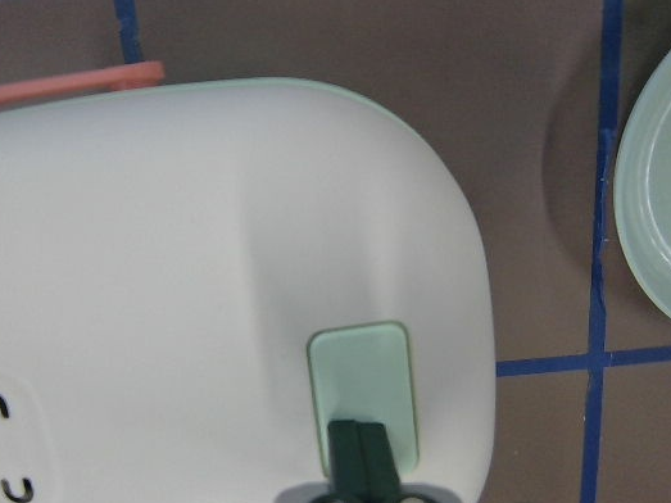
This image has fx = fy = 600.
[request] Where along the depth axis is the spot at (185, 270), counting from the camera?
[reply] 0.145 m
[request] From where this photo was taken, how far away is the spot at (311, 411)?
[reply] 0.155 m
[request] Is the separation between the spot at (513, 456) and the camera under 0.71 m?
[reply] yes
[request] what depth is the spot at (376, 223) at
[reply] 0.148 m
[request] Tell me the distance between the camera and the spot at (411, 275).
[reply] 0.151 m
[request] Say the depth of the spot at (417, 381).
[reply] 0.156 m
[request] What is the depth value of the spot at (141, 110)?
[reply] 0.148 m
